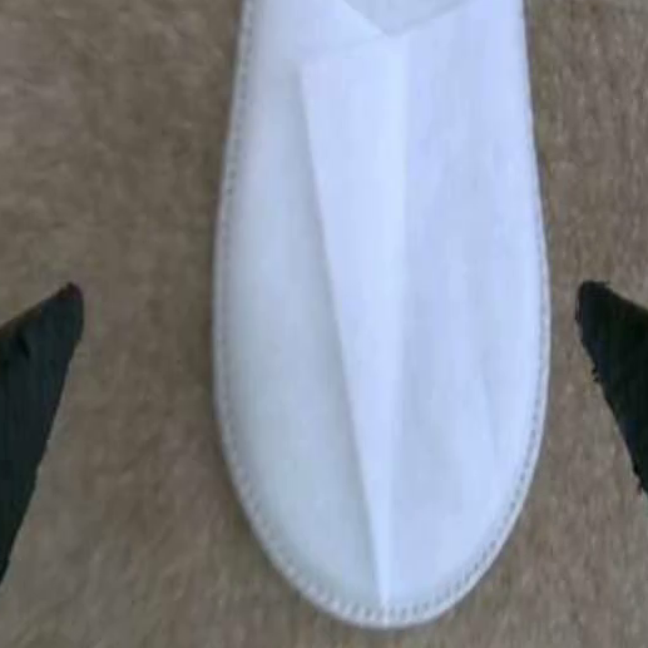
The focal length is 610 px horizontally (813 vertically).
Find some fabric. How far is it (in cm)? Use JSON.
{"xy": [384, 330], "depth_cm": 18.5}
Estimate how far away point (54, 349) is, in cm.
10.9
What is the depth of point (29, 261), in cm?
17.4
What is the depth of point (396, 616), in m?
0.183
